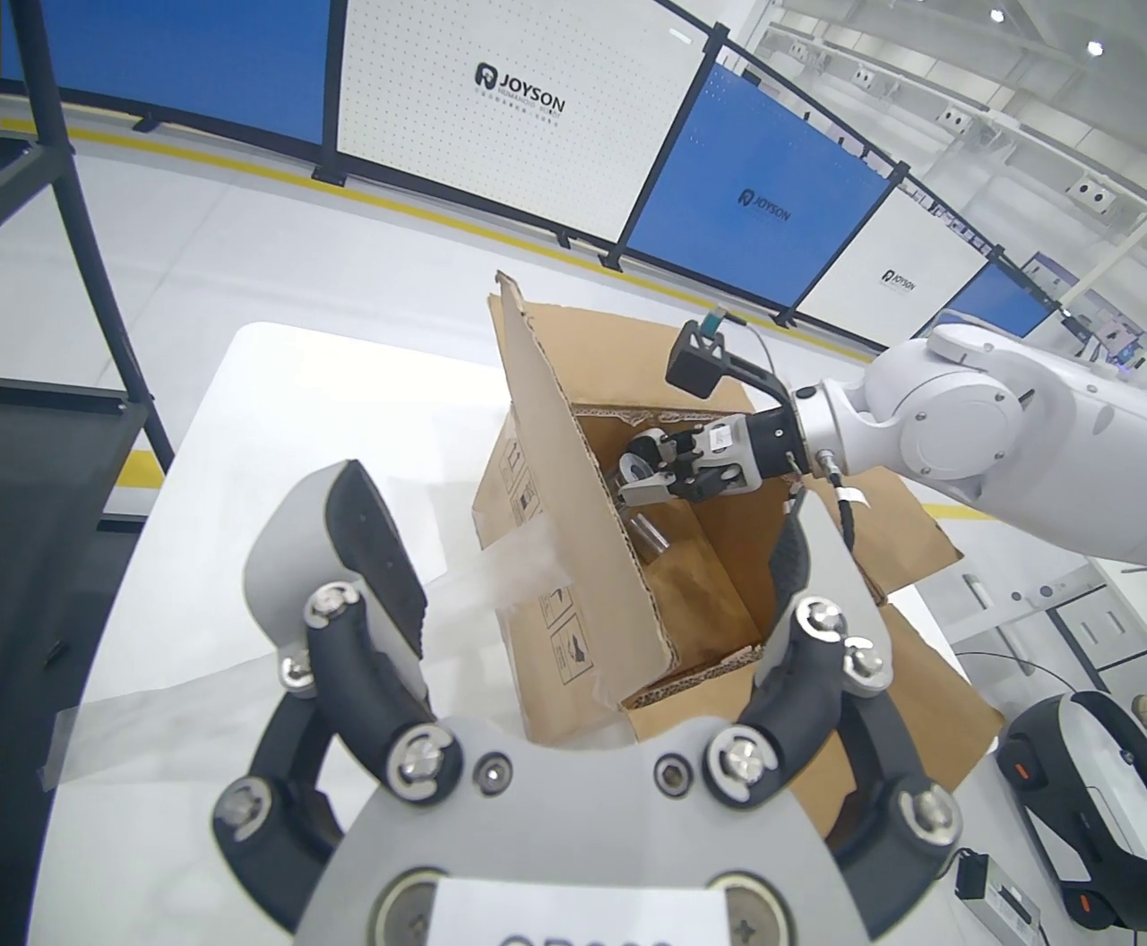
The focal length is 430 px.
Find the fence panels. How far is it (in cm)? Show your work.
Location: (503, 98)
Endpoints: (344, 38), (668, 133)
Span in the image = sqrt((668 - 344)**2 + (133 - 38)**2) = 338 px
True span ~ 142.5 cm
Depth = focal length * true span / span in the image = 430 * 142.5 / 338 = 181.3 cm
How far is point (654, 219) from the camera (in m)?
2.354
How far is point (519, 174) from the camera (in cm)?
204.1
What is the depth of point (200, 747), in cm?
26.3
